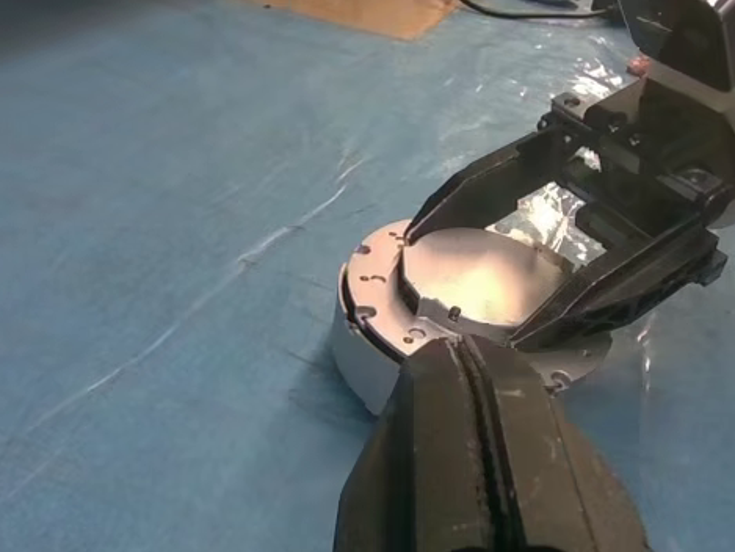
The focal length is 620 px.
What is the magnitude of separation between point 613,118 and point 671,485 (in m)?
0.126

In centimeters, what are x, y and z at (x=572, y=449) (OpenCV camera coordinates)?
(2.3, 2.0, 6.9)

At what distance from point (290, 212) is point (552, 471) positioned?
0.841 ft

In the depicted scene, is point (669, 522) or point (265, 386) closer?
point (669, 522)

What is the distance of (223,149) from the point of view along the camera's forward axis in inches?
14.06

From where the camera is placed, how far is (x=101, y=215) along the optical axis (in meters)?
0.289

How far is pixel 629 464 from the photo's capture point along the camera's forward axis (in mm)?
198

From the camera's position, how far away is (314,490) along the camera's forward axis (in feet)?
0.591

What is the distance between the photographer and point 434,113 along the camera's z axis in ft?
1.433

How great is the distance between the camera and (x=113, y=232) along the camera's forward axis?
27.9 centimetres

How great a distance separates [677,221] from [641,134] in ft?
0.106

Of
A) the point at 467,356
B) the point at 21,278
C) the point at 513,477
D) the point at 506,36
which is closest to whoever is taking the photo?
the point at 513,477

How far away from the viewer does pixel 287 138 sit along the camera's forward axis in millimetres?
378

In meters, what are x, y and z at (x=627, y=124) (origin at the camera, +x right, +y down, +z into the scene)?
(0.091, -0.053, 0.213)

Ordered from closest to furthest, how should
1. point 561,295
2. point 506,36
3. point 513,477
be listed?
point 513,477 < point 561,295 < point 506,36

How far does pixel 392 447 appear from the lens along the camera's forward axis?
2.86 inches

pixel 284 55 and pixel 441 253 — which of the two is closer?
pixel 441 253

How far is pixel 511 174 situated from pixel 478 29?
46.3 cm

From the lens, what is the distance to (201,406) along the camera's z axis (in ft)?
0.666

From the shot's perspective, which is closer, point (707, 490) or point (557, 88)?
point (707, 490)

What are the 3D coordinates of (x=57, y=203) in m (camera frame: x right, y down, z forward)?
(-0.146, -0.034, 0.295)

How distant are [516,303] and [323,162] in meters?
0.188

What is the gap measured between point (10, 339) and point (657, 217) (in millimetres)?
231
